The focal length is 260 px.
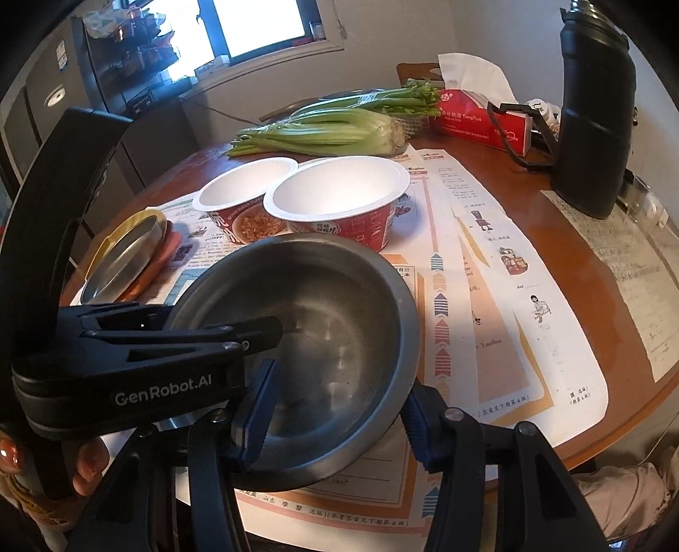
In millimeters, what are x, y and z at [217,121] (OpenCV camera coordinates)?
(-674, -990, 1108)

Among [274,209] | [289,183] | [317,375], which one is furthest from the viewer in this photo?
[289,183]

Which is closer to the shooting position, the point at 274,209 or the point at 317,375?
the point at 317,375

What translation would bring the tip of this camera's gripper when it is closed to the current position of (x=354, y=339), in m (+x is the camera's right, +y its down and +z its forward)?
(0.009, -0.013, 0.014)

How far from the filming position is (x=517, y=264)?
16.8cm

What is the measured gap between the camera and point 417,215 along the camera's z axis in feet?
0.721

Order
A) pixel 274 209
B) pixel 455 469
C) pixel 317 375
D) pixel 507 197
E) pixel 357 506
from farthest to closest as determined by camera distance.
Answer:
pixel 507 197 > pixel 274 209 > pixel 317 375 > pixel 357 506 > pixel 455 469

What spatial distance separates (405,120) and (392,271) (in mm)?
348

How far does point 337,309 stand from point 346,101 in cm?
43.2

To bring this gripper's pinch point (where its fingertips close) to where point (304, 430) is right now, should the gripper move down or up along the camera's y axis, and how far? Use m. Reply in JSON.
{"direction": "down", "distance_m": 0.032}

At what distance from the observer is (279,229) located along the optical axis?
0.790 ft

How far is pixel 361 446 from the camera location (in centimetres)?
7.7

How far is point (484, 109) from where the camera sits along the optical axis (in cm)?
27.5

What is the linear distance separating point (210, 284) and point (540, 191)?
358mm

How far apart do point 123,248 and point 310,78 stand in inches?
50.57

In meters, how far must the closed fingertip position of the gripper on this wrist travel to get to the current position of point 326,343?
0.024

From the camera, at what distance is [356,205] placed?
21.8cm

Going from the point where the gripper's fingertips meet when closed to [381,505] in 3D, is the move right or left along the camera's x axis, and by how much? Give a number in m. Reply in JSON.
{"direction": "right", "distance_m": 0.020}

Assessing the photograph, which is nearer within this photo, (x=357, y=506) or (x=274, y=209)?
(x=357, y=506)

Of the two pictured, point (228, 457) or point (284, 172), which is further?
point (284, 172)

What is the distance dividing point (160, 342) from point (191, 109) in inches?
63.15

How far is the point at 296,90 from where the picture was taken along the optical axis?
103.1 centimetres

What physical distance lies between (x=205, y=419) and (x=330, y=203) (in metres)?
0.198

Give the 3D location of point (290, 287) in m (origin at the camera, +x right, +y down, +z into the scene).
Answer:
(-0.029, -0.006, 0.159)

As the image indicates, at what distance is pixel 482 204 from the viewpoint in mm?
221

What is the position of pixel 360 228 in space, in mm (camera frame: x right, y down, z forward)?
(15, -43, 161)

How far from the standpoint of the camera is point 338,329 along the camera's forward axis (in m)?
0.150
